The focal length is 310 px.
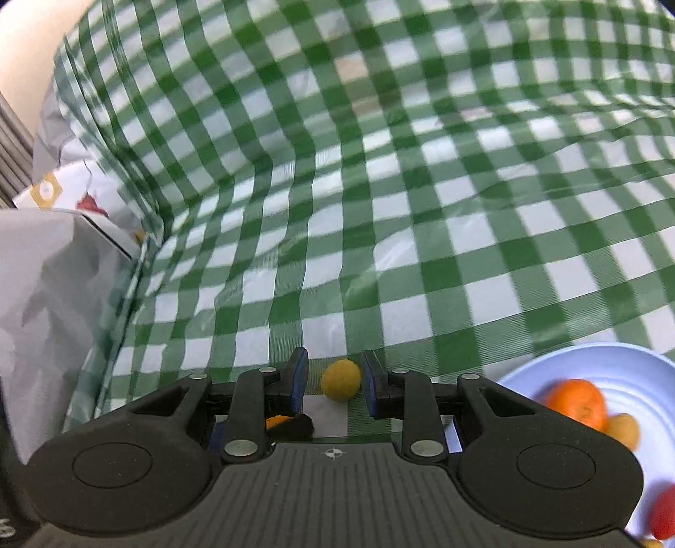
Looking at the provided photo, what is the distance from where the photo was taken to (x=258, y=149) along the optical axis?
369 mm

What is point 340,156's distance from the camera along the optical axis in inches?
13.35

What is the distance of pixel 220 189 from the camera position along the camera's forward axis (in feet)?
1.341

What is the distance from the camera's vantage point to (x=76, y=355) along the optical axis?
10.29 inches

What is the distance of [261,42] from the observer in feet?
0.899

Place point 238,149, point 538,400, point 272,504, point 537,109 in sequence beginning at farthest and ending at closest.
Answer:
point 238,149 → point 537,109 → point 538,400 → point 272,504

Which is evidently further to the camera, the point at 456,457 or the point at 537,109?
the point at 537,109

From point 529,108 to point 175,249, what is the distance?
0.469 m

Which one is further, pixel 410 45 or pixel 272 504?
pixel 410 45

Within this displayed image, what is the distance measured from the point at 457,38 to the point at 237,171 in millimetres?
324

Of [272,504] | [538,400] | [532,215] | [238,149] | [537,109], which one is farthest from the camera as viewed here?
[238,149]

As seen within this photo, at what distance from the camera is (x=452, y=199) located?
0.802 feet

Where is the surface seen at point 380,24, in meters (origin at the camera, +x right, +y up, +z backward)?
(0.051, 0.283, -0.257)

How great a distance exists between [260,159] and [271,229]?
0.128 meters

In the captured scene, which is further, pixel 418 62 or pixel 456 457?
pixel 418 62

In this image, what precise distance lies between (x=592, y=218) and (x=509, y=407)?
0.202 m

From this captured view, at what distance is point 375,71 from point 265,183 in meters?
0.191

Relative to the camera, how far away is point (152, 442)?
0.052 metres

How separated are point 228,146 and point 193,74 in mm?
111

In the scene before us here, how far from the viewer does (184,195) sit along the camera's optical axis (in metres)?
0.414

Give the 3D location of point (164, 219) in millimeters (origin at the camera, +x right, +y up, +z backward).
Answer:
(-258, 95, -422)

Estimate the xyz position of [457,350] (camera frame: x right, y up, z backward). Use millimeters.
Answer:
(75, -42, -179)

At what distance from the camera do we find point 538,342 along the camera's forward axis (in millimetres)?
157
